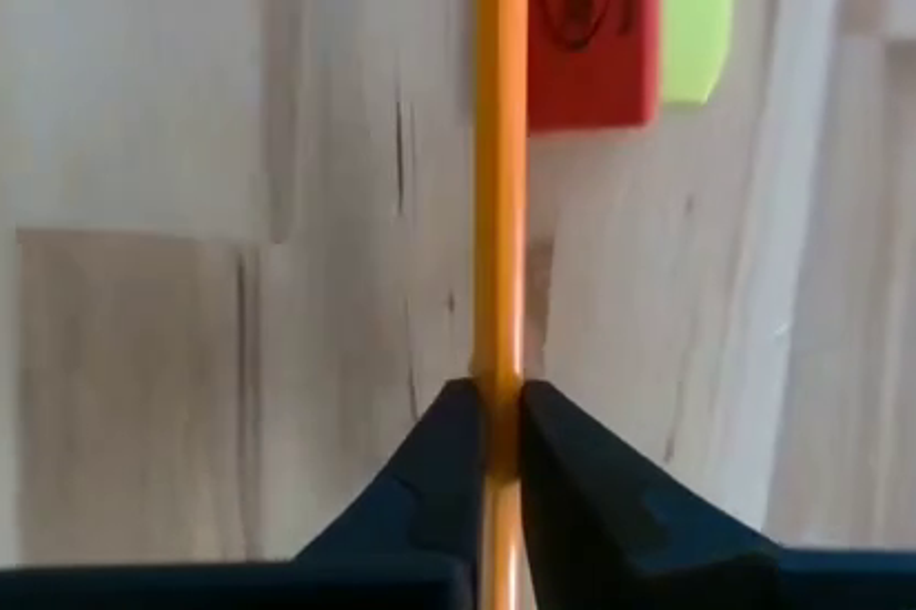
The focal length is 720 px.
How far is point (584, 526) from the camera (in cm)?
6.7
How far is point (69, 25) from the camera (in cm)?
10.5
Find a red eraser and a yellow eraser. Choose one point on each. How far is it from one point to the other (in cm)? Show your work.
Red eraser: pixel (593, 14), depth ~ 10.4 cm
Yellow eraser: pixel (697, 41), depth ~ 11.3 cm
Gap across the image ~ 1.8 cm
Depth gap = 11.3 - 10.4 = 0.9 cm
Total distance = sqrt(gap across the image**2 + depth gap**2) = sqrt(1.8**2 + 0.9**2) = 2.0 cm
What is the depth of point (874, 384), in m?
0.124
